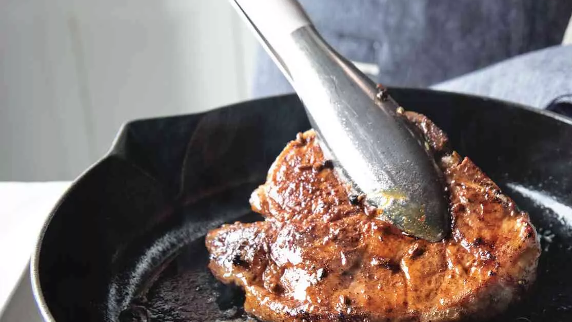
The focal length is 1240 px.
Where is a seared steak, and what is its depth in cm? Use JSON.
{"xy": [370, 254], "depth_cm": 56.7}
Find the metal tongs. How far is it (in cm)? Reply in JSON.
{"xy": [341, 101], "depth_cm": 59.5}
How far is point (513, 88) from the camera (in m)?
0.684
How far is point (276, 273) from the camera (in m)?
0.568
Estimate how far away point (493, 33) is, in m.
0.793
